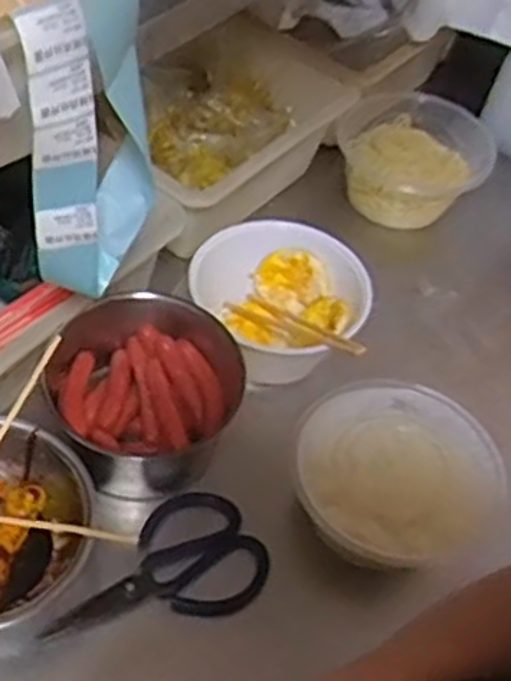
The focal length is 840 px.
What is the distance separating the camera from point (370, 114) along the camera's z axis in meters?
1.013

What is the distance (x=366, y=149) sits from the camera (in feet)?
3.284

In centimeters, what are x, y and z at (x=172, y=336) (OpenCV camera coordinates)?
(-7.9, -0.2, 78.2)

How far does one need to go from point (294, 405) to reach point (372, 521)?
22.9 centimetres

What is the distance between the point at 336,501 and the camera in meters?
0.680

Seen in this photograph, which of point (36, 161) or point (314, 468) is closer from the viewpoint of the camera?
point (36, 161)

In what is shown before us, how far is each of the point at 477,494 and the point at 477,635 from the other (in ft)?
0.889

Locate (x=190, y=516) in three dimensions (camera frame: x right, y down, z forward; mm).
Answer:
(-58, 156, 732)

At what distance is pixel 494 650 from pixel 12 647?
38.3cm

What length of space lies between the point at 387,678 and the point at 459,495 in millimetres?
304

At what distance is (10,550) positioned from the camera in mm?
669

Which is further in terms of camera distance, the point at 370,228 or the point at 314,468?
the point at 370,228

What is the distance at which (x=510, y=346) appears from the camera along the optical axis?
3.036 ft

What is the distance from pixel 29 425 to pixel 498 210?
0.634 metres

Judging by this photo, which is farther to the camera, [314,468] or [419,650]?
[314,468]

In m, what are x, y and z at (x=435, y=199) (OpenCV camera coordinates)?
(0.182, -0.144, 0.940)

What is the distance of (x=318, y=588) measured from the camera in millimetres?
757

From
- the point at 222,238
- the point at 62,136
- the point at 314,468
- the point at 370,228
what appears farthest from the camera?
the point at 370,228

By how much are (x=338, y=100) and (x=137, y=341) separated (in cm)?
40.8

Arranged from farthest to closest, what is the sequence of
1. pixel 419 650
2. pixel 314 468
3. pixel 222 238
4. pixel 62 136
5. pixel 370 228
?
1. pixel 370 228
2. pixel 222 238
3. pixel 314 468
4. pixel 62 136
5. pixel 419 650

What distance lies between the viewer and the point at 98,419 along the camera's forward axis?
2.378 ft

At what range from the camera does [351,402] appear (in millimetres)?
744

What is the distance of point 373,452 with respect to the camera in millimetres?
716
